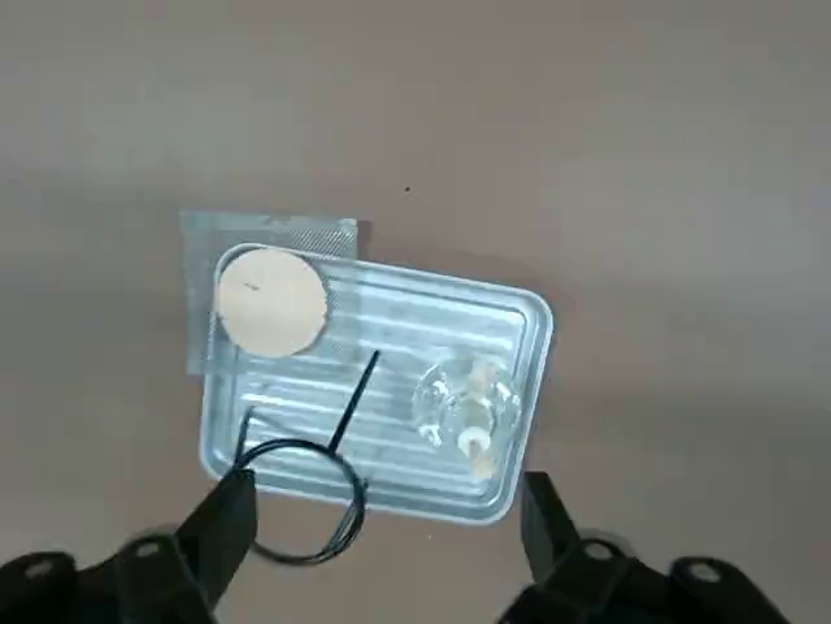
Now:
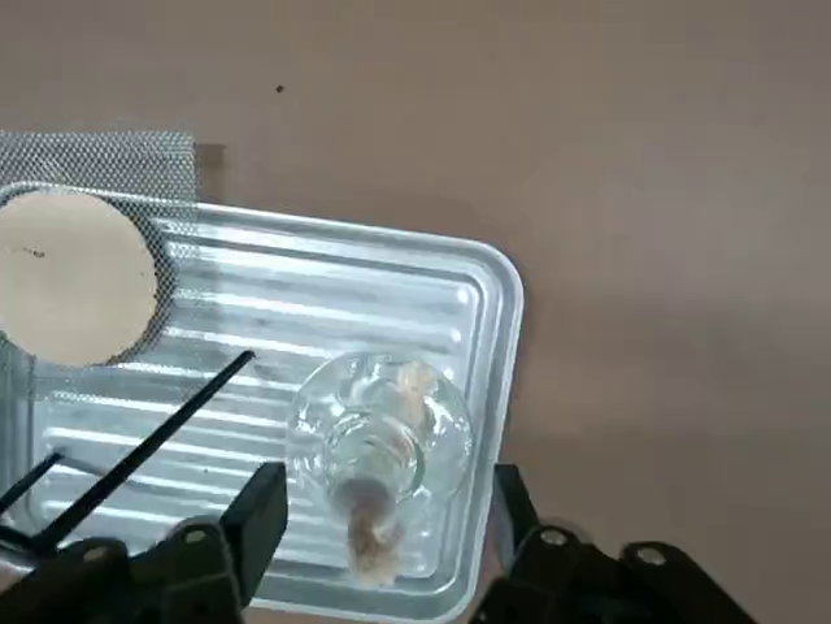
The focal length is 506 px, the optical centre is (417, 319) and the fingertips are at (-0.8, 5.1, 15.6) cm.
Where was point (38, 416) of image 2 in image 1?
[239, 387]
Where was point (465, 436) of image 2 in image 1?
[520, 405]
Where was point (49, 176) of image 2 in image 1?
[264, 240]
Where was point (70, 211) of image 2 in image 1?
[277, 262]
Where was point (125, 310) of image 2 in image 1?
[305, 323]
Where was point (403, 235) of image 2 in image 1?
[475, 284]
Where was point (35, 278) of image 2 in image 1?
[252, 302]
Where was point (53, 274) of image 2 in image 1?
[264, 300]
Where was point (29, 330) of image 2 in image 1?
[246, 333]
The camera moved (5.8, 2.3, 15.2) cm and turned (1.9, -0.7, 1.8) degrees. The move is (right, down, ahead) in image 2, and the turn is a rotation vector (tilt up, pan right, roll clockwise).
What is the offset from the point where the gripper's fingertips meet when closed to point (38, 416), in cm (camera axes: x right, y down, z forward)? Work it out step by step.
In image 1: (239, 387)
Lens distortion: small
Corrected for the turn = (239, 387) rotated by (-1.9, 0.7, -1.8) degrees = (247, 409)
Parallax in x = 247 − 38 = 209 px
Pixels from centre = 247 − 417 = -170 px
Depth = (focal length × move right − pixels from centre × move ahead) ÷ parallax = (506 × 5.8 − (-170) × 15.2) ÷ 209 = (2934.8 − (-2584)) ÷ 209 = 5518.8 ÷ 209 = 26.4 cm
Right of the camera ≈ -20.1 cm
Down from the camera ≈ 5.2 cm
From the fingertips = (right, down, depth) − fingertips = (-20.1, 5.2, 26.4) − (-0.8, 5.1, 15.6) = (-19.3, 0.1, 10.8) cm
Would the fingertips close on that exact spot? no
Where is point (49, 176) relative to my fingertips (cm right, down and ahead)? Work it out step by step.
In image 1: (264, 240)
Lens distortion: small
Corrected for the turn = (264, 240) rotated by (-1.9, 0.7, -1.8) degrees = (269, 262)
Parallax in x = 269 − 49 = 220 px
Pixels from centre = 269 − 417 = -148 px
Depth = (focal length × move right − pixels from centre × move ahead) ÷ parallax = (506 × 5.8 − (-148) × 15.2) ÷ 220 = (2934.8 − (-2249.6)) ÷ 220 = 5184.4 ÷ 220 = 23.6 cm
Right of the camera ≈ -17.4 cm
Down from the camera ≈ -6.7 cm
From the fingertips = (right, down, depth) − fingertips = (-17.4, -6.7, 23.6) − (-0.8, 5.1, 15.6) = (-16.6, -11.8, 8.0) cm
Would the fingertips close on that exact spot? no
